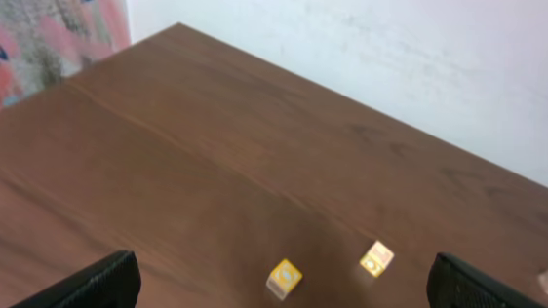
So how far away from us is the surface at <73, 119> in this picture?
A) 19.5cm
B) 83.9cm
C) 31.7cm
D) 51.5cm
D

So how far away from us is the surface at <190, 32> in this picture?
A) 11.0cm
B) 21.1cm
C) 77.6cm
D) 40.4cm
C

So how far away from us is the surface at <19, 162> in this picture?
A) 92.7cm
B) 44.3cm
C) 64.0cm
B

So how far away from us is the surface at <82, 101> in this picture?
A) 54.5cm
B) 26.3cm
A

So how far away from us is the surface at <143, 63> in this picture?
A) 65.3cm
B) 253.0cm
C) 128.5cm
A

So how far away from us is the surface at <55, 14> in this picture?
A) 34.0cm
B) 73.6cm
B

